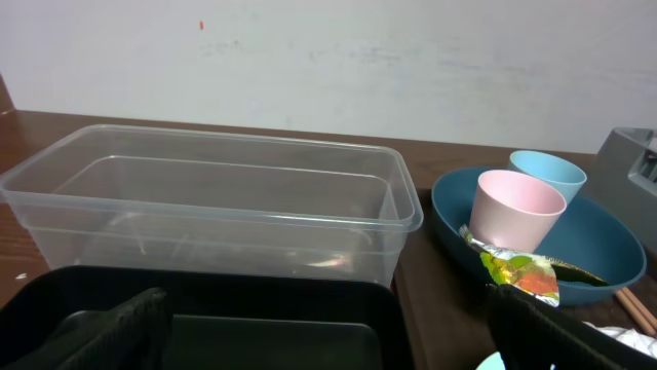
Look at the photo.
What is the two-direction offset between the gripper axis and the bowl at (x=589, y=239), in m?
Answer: 0.28 meters to the right, 0.14 meters down.
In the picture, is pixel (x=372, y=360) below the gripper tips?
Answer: Yes.
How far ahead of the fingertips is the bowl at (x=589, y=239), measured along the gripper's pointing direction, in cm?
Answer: 22 centimeters.
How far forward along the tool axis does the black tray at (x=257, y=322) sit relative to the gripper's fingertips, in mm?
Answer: 122 millimeters.
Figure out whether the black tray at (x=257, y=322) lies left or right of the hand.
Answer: Left.
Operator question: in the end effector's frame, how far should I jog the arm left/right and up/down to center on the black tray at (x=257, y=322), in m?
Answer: 0.06 meters to the left, 0.14 meters down.
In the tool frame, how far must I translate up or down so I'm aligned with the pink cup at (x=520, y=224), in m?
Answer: 0.08 meters down.
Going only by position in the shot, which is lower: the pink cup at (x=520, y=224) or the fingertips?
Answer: The fingertips.
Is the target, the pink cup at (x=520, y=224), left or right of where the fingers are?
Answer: Right.
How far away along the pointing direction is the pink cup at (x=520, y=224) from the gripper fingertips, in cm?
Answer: 17 centimeters.
